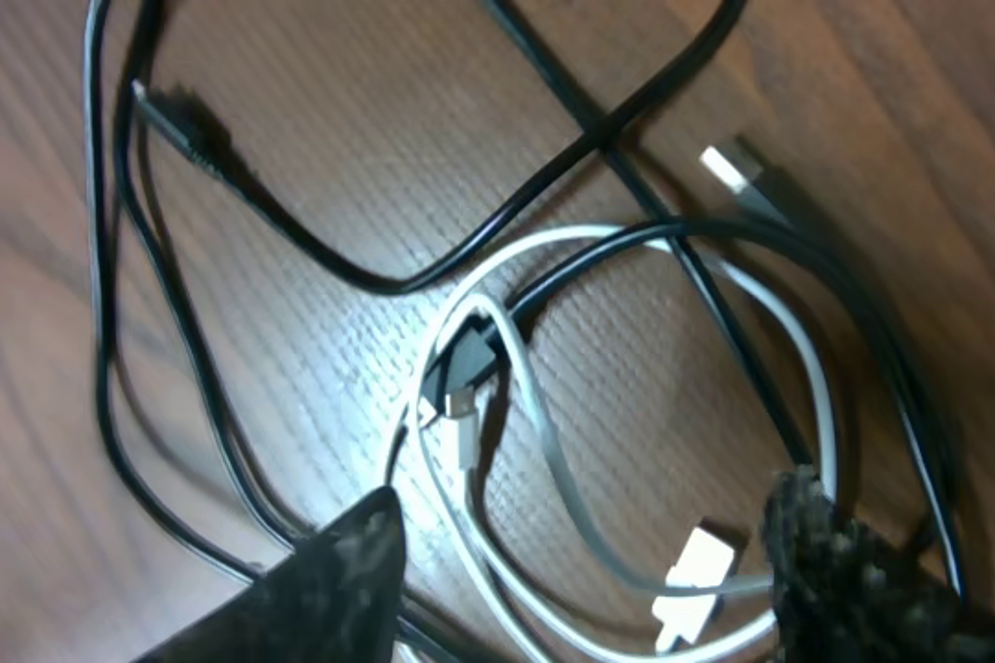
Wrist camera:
Operator: In the direction the fingers point, how far is the white plug @ <701, 569> ahead of the jaws?
Robot: Roughly 1.8 in.
Operator: What lateral offset do the fingertips have to make up to be aligned with the white plug @ <701, 569>?
Robot: I'd say 1.4 in right.
Operator: wrist view, how much up or down to line the jaws with the white plug @ <701, 569>?
Robot: About 2.1 in down.
